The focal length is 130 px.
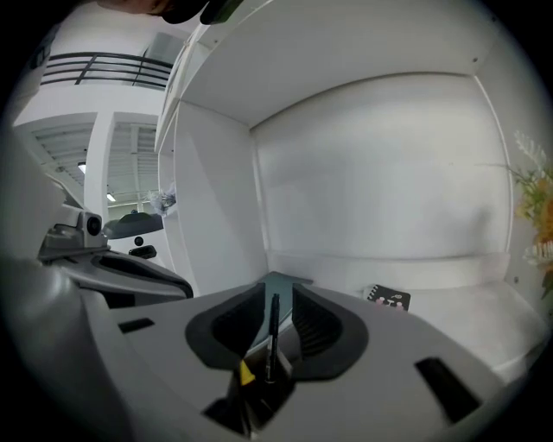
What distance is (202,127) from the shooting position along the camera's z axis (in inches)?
9.80

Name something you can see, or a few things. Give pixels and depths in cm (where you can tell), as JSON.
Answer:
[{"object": "small black notebook", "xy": [387, 299], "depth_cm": 18.3}, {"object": "thin black pen", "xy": [272, 337]}]

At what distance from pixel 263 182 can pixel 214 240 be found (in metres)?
0.235

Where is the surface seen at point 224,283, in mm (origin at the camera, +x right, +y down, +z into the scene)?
(-135, 153, 287)

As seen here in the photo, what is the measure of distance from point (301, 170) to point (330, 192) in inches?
3.89

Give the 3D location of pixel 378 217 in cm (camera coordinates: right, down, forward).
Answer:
(21.4, -0.8, 24.2)

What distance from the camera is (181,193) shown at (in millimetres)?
223

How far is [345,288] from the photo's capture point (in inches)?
11.07

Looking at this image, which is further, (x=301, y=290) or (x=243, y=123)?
(x=243, y=123)

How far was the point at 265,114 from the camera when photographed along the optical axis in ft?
1.068

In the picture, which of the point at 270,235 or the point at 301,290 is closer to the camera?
the point at 301,290

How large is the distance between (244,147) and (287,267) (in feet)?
1.271

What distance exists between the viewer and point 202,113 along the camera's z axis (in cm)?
24.3

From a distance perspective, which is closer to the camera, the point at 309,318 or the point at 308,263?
the point at 309,318

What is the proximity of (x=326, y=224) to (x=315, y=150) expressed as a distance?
189 mm

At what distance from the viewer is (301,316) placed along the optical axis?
8.4cm

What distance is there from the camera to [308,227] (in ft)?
1.127

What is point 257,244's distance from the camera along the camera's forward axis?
38.9 cm
